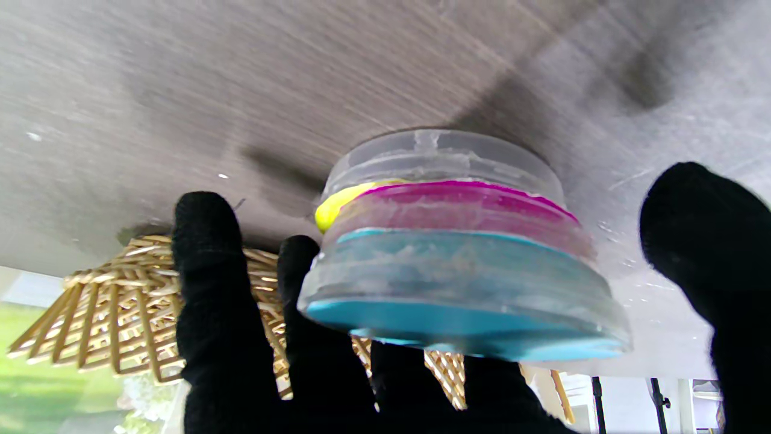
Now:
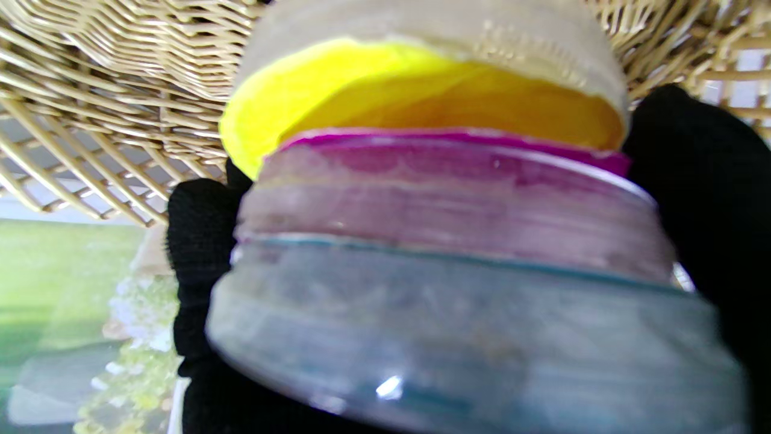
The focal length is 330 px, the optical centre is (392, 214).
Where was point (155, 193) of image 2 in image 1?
hidden
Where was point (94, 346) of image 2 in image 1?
[110, 413]
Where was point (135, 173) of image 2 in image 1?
hidden
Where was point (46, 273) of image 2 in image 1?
hidden
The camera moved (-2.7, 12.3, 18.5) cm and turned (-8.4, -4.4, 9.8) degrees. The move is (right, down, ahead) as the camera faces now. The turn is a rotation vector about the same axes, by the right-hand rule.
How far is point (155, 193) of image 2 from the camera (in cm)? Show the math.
Same point in image 1: hidden, so can't triangulate
Depth by eye ≈ 15.2 cm
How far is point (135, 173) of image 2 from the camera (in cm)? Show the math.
Same point in image 1: hidden, so can't triangulate
Depth by eye ≈ 14.5 cm
